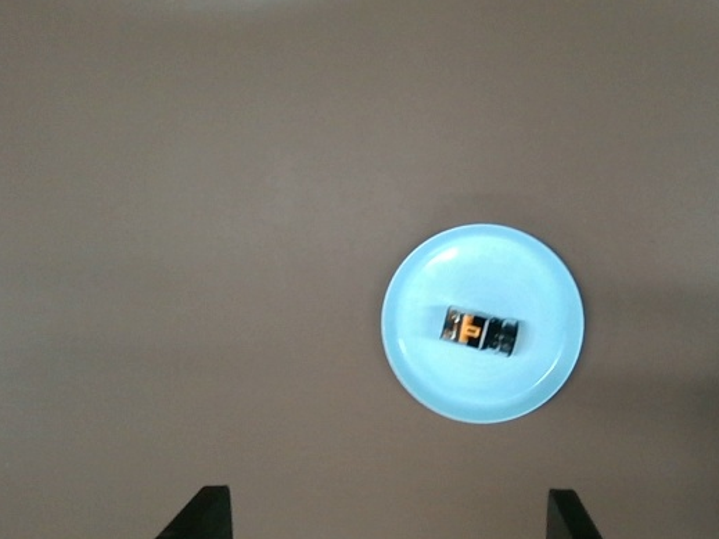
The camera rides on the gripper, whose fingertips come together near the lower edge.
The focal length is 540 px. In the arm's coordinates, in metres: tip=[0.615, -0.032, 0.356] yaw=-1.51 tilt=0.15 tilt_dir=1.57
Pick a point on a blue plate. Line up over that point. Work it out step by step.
Blue plate: pixel (493, 270)
Spot straight below the gripper: (467, 350)
Gap right in the image ≈ 0.025 m
Gap up in the image ≈ 0.076 m
Image right, in the arm's axes = (cos(yaw), sin(yaw)) = (cos(-1.51), sin(-1.51)) = (0.061, -0.998)
Image up, in the arm's axes = (-sin(yaw), cos(yaw)) = (0.998, 0.061)
Move = gap right · image right + gap up · image up = 0.025 · (0.061, -0.998) + 0.076 · (0.998, 0.061) = (0.077, -0.020) m
Goal = tip + move = (0.615, -0.032) + (0.077, -0.020) = (0.692, -0.052) m
Distance to move = √(0.077² + (-0.020)²) = 0.080 m
Already lined up (within 0.02 m)? 0.080 ≥ 0.02, so no
